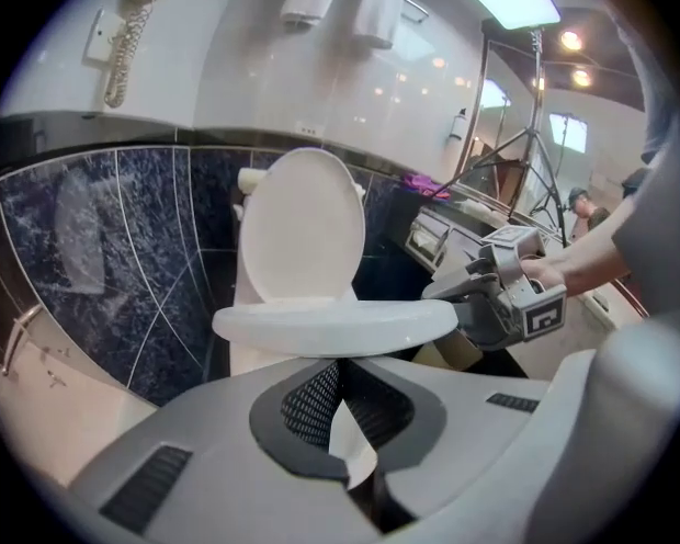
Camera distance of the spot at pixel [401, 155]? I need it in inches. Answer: 23.3 in, roughly.
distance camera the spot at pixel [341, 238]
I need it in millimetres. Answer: I'd estimate 492 mm.
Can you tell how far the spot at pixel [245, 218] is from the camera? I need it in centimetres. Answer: It's 37.3 cm away.
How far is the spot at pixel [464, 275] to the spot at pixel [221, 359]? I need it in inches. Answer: Just about 37.6 in.
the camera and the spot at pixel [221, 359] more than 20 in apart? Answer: yes
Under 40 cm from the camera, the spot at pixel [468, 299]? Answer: yes
